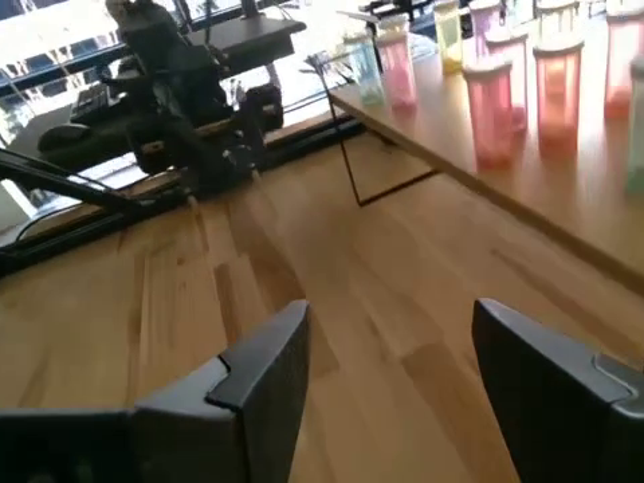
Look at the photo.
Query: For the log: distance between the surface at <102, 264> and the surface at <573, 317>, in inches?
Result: 23.1 inches
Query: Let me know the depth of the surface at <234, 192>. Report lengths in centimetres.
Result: 70.5 centimetres
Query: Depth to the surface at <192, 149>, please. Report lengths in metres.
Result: 0.512 metres
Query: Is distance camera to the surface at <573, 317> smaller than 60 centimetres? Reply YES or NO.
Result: YES
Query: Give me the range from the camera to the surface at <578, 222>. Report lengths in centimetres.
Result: 19.7 centimetres
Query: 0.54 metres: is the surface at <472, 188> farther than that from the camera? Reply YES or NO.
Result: NO
